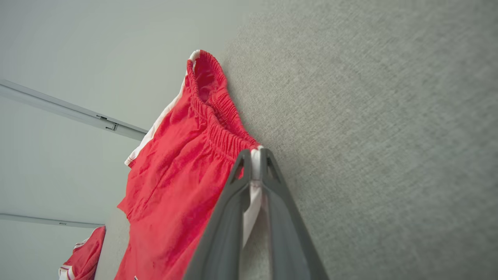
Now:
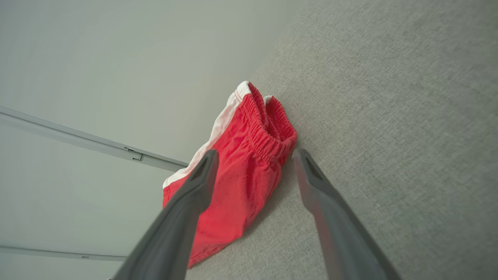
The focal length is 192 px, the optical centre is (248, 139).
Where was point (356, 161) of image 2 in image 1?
[271, 135]
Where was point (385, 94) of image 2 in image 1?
[309, 68]
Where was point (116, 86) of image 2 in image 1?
[84, 49]
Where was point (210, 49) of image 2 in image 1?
[186, 16]
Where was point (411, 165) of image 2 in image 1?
[310, 140]
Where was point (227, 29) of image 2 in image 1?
out of view
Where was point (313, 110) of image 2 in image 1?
[251, 83]
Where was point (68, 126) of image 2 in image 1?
[35, 89]
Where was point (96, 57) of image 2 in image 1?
[61, 16]
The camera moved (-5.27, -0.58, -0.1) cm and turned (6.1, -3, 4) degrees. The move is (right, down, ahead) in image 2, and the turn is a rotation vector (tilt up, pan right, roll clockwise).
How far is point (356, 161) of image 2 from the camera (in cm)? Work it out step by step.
Same point in image 1: (271, 135)
Lens distortion: small
Corrected for the turn = (271, 135) rotated by (-6.1, 3, -4) degrees = (282, 154)
Disparity in x = 282 − 356 = -74 px
Pixels from centre = 282 − 248 = 34 px
Depth = (focal length × move right − pixels from centre × move ahead) / disparity = (192 × (-5.27) − 34 × (-0.1)) / (-74) = (-1011.84 − (-3.4)) / (-74) = -1008.44 / (-74) = 13.6 cm
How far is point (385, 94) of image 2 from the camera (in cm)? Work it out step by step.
Same point in image 1: (309, 68)
Lens distortion: small
Corrected for the turn = (309, 68) rotated by (-6.1, 3, -4) degrees = (314, 85)
Disparity in x = 314 − 385 = -71 px
Pixels from centre = 314 − 248 = 66 px
Depth = (focal length × move right − pixels from centre × move ahead) / disparity = (192 × (-5.27) − 66 × (-0.1)) / (-71) = (-1011.84 − (-6.6)) / (-71) = -1005.24 / (-71) = 14.2 cm
